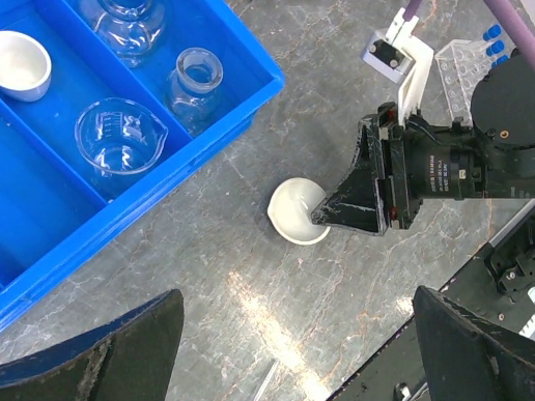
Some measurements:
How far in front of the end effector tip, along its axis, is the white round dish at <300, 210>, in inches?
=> About 7.9 inches along the axis.
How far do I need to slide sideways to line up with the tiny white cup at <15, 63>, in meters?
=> Approximately 0.217 meters to the left.
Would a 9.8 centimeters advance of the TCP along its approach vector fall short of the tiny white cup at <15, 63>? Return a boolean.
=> true
